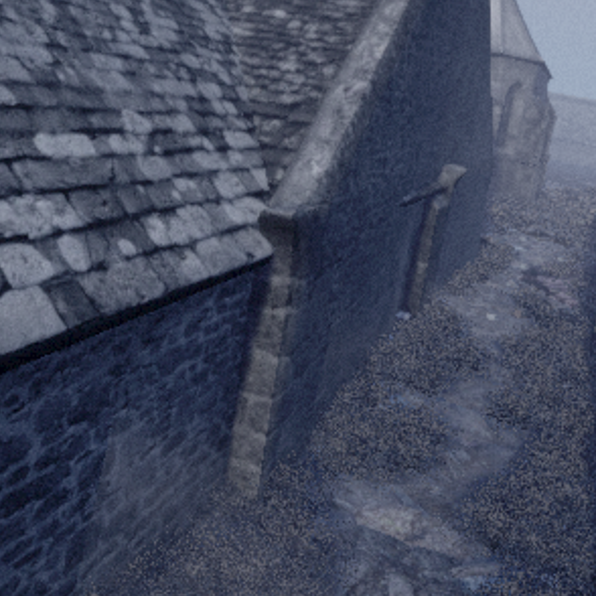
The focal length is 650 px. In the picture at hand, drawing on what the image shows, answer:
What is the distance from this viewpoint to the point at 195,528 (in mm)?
6928

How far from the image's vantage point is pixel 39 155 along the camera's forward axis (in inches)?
184

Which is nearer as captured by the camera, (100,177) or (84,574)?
(100,177)

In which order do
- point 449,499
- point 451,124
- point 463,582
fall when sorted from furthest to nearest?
point 451,124, point 449,499, point 463,582

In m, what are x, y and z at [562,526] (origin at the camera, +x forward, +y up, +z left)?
(7.48, -2.52, -3.02)

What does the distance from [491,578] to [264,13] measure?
24.7 ft

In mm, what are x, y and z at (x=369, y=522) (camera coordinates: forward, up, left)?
(7366, -2333, -822)

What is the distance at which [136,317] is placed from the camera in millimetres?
4764

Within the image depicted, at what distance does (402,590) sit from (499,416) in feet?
12.2

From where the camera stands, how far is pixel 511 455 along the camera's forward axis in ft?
29.7

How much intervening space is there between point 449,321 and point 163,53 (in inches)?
335

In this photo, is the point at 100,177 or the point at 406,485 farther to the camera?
the point at 406,485

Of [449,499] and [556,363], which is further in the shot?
[556,363]

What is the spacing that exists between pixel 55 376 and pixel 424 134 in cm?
825

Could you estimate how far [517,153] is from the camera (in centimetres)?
3311

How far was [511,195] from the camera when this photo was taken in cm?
3366

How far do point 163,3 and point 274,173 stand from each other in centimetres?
251

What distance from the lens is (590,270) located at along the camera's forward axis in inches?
739

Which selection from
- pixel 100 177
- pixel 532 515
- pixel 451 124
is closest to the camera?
pixel 100 177

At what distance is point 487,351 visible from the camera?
1252 cm

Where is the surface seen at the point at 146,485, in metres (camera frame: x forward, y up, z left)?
(5.94, -1.50, 1.21)

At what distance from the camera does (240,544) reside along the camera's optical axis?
637 centimetres

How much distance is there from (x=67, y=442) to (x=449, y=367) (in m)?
7.29
